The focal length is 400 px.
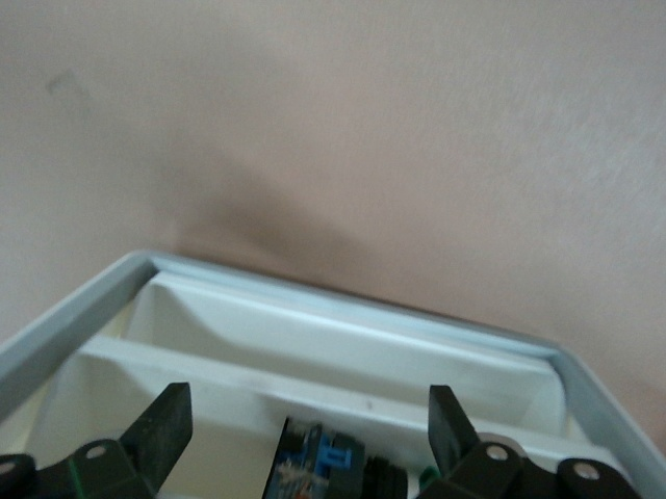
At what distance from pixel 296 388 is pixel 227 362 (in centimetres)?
9.4

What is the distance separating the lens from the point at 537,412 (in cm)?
25.0

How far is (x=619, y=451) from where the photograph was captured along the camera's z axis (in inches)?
7.48

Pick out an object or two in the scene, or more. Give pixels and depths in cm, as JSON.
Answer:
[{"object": "drawer", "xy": [343, 344], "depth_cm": 24.7}]

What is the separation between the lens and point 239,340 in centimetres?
25.1

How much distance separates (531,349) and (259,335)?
0.555 ft

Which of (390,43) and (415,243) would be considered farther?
(415,243)

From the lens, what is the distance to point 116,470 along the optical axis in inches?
3.89

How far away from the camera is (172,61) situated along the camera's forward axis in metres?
0.217

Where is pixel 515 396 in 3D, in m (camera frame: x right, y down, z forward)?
(0.113, 0.090, 0.253)

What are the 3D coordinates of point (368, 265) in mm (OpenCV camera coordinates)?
(20, 7, 251)

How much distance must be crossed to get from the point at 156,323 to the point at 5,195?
135 mm

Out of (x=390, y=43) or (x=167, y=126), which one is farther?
(x=167, y=126)

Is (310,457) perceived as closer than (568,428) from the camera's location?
Yes

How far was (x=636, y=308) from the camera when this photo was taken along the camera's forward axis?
0.245 metres

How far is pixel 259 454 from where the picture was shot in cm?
19.4

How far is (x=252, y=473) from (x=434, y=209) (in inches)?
6.73

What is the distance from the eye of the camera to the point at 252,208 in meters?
0.244
